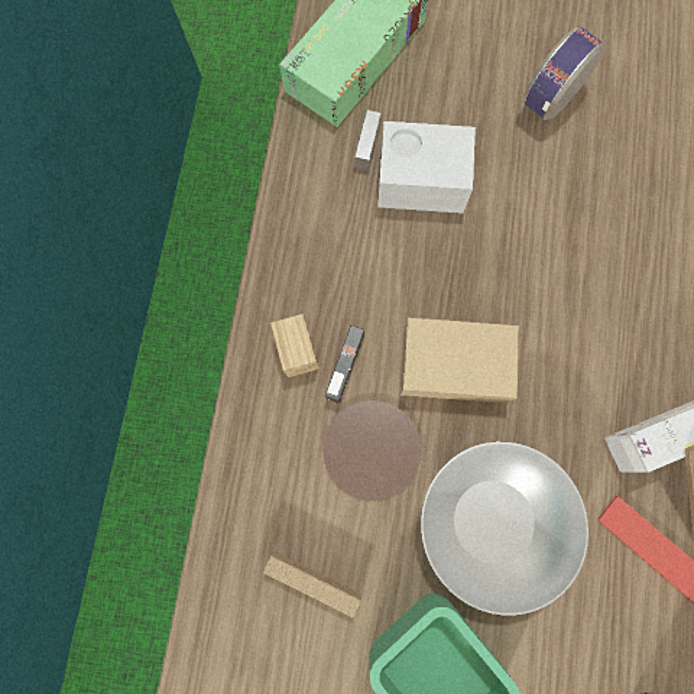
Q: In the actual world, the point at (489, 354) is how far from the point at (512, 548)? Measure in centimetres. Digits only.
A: 18
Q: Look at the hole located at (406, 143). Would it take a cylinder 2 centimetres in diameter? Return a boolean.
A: true
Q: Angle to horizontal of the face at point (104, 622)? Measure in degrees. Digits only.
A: 0
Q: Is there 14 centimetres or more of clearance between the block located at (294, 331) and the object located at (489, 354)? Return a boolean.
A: false
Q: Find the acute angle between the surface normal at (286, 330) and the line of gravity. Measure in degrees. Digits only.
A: 0
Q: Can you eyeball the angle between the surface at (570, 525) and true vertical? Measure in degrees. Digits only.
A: 35
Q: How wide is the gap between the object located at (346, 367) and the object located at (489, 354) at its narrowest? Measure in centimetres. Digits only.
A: 4
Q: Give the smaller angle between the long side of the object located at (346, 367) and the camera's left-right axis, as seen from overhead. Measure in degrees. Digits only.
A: 70
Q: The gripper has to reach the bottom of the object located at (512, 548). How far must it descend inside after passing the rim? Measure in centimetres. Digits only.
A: 4
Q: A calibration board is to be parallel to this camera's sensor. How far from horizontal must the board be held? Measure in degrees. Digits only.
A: 12
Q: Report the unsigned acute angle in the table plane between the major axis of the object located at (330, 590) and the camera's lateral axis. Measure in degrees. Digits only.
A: 25
